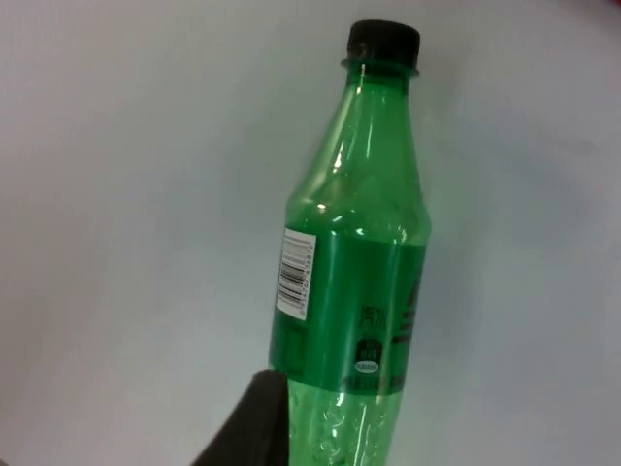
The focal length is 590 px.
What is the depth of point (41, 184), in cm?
28.6
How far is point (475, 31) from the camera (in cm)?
27.1
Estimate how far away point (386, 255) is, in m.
0.225
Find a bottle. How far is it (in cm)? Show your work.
Location: (356, 223)
Endpoints: (284, 237), (424, 253)
Size in the image = √((424 − 284)² + (253 − 237)²) = 141 px
Real size ≈ 5.7 cm
Distance from the camera = focal length × real size ÷ size in the image = 590 × 5.7 ÷ 141 = 23.9 cm
